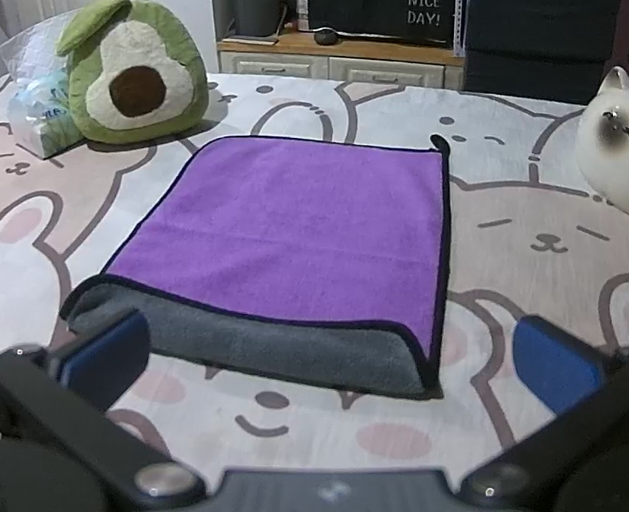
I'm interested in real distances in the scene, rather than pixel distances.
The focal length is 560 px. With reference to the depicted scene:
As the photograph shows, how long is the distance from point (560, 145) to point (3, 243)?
2.144ft

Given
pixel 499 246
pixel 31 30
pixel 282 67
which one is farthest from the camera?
pixel 282 67

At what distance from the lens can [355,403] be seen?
0.389 meters

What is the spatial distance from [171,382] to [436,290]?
0.225 m

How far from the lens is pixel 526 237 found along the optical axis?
51.6 centimetres

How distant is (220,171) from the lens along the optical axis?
0.611 metres

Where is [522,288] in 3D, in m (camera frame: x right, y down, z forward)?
(0.178, 0.031, 0.464)

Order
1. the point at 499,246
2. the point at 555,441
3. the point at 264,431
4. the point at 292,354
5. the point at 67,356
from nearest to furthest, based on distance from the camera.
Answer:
the point at 555,441, the point at 67,356, the point at 264,431, the point at 292,354, the point at 499,246

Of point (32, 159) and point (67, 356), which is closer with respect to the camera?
point (67, 356)

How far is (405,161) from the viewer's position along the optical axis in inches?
24.17

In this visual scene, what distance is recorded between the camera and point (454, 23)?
2121 mm

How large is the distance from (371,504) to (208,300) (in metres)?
0.416

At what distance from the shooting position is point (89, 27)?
1.972 feet

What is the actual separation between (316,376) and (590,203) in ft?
1.167

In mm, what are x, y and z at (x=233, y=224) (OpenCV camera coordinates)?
(-78, -29, 539)

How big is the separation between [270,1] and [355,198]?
2.007 meters

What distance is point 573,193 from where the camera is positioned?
22.26 inches

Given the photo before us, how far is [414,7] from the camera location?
212.4 cm

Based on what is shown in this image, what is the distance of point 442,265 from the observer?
484 millimetres

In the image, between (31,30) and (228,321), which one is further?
(31,30)

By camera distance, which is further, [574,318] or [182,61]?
[182,61]

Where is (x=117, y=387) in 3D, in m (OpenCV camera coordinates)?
(-0.043, 0.030, 0.118)

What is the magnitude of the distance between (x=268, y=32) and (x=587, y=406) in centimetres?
250.8
